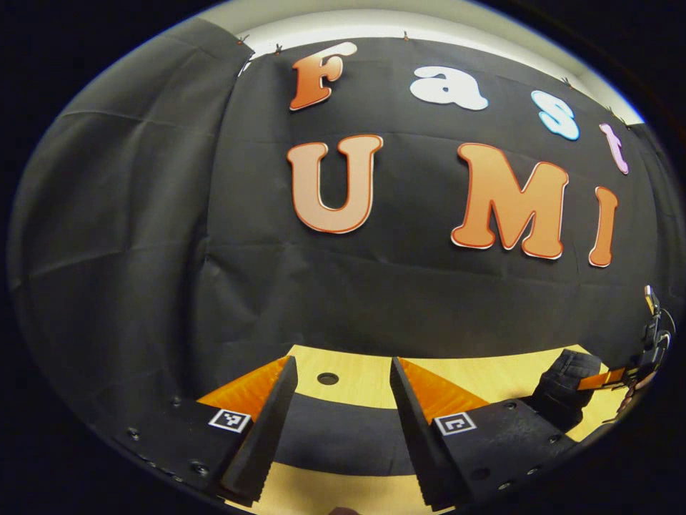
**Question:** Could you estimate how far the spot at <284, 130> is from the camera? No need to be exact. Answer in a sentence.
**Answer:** I'd estimate 29 in.

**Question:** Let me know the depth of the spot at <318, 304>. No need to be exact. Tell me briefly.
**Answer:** Around 30 in.

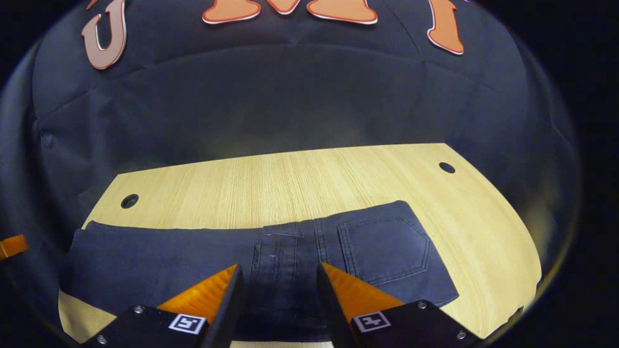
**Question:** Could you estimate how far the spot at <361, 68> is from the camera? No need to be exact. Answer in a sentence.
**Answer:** I'd estimate 16 in.

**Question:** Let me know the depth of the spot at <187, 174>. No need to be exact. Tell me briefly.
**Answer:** Around 19 in.

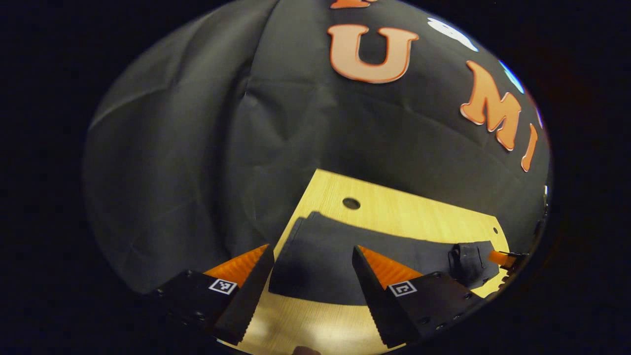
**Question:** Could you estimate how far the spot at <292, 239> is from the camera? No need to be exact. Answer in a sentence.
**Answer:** I'd estimate 12 in.

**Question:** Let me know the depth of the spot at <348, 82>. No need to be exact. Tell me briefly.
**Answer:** Around 19 in.

